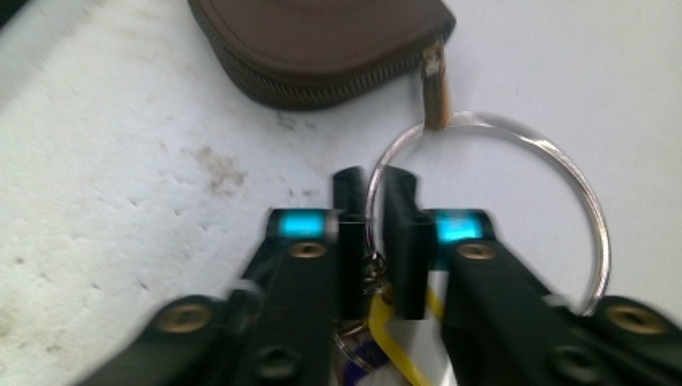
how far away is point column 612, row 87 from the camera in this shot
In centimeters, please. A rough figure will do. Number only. 15
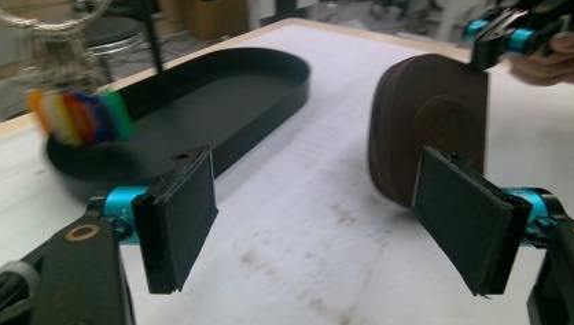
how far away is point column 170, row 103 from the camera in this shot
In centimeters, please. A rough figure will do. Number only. 35
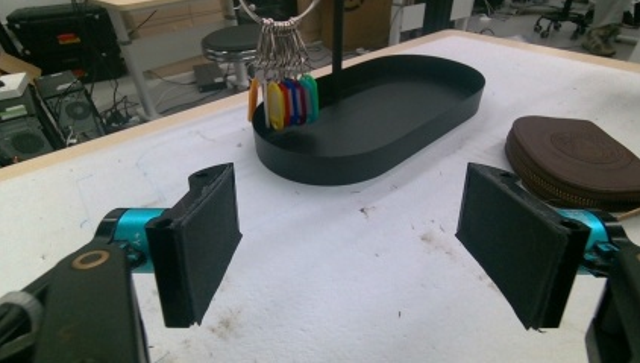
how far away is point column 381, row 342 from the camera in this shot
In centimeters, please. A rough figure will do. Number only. 18
